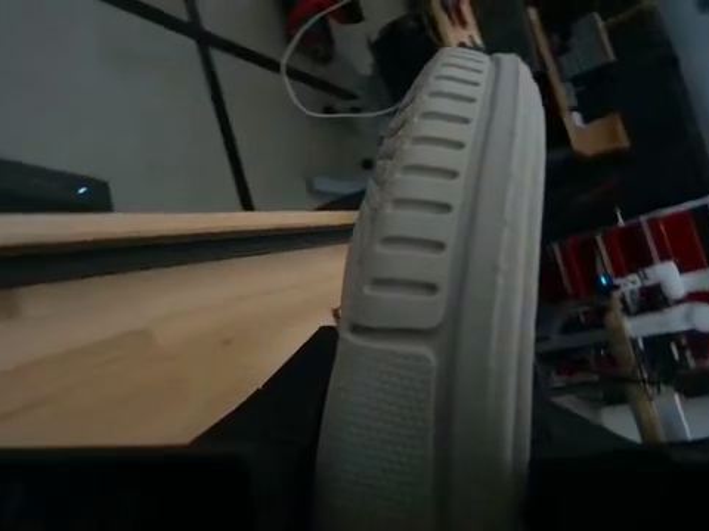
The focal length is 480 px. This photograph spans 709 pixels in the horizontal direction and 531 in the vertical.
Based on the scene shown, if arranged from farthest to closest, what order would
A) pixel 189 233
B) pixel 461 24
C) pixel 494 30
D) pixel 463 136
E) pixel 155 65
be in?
pixel 494 30 > pixel 461 24 > pixel 155 65 > pixel 189 233 > pixel 463 136

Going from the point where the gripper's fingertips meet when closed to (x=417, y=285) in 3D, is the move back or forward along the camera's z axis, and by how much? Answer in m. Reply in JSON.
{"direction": "back", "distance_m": 0.040}

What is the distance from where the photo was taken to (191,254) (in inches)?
13.90

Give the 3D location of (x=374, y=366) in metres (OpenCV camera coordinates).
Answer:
(0.003, 0.014, 0.066)

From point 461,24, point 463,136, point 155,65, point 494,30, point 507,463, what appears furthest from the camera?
point 494,30

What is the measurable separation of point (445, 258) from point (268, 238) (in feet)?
1.250

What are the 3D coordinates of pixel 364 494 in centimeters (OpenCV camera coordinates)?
(0.1, 3.0, 6.3)

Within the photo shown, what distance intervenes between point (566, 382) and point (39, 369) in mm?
3455

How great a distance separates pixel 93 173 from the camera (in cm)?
125.5

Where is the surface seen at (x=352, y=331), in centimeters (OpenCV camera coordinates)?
(0.0, 1.0, 7.0)

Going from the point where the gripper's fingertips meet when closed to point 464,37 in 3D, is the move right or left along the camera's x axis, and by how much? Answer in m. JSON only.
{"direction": "right", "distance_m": 0.449}

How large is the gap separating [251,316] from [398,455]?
0.348m

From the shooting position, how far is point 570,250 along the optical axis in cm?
383.1

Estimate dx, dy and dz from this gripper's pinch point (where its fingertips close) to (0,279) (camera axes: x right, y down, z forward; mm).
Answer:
(-189, -13, 129)

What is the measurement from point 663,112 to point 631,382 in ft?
8.656

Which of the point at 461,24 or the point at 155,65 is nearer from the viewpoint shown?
the point at 155,65

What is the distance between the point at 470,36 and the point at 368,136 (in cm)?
88.9

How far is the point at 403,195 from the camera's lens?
7.5 centimetres

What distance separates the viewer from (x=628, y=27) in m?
3.817

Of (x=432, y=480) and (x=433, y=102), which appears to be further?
(x=433, y=102)

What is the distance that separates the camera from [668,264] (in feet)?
6.702

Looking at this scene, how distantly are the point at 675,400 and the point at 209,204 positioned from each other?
2.133 m

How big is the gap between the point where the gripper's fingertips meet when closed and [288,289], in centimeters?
34.6

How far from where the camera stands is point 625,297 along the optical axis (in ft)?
7.181

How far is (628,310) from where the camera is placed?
2190 mm

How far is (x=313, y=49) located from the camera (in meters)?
2.497
